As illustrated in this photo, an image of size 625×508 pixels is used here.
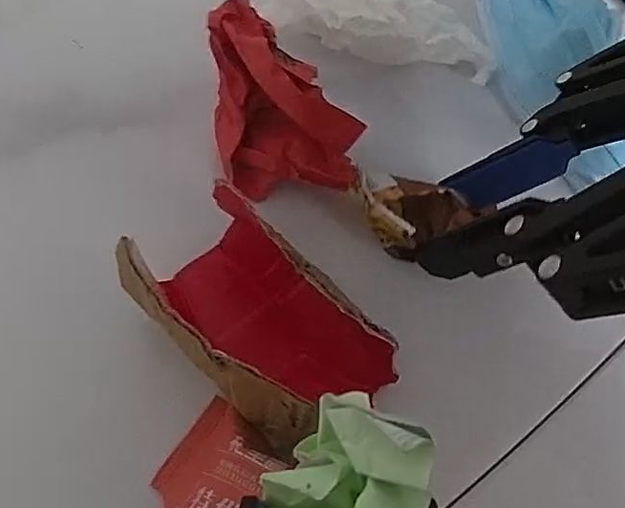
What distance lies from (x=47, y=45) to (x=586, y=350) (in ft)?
0.974

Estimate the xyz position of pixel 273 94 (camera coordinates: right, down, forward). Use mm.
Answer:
(-14, -58, 208)

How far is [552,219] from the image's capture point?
15.6 centimetres

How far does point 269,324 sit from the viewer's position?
0.673ft

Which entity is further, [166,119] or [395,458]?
[166,119]

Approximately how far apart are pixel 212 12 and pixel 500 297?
157mm

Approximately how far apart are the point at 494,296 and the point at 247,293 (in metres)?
0.098

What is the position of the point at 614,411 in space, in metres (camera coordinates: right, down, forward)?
(0.123, 0.059, 0.211)

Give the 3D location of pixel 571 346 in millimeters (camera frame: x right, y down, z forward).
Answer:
(106, 34, 222)

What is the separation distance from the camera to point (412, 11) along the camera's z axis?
0.284 metres

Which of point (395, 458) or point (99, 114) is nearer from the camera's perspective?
point (395, 458)

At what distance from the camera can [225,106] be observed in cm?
22.6

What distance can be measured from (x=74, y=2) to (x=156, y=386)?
0.230 meters

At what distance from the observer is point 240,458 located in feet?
0.549

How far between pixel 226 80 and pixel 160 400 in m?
0.121

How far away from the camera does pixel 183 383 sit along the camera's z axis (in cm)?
19.8

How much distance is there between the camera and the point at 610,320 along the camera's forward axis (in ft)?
0.759

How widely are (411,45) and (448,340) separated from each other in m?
0.147

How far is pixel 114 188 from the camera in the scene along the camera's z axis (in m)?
0.234

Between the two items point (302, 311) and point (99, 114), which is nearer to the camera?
point (302, 311)

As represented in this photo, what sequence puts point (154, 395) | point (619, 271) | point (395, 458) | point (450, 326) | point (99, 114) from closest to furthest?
1. point (395, 458)
2. point (619, 271)
3. point (154, 395)
4. point (450, 326)
5. point (99, 114)

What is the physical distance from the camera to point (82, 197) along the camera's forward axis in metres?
0.231

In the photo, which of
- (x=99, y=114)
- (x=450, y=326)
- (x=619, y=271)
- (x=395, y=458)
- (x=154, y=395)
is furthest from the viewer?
(x=99, y=114)
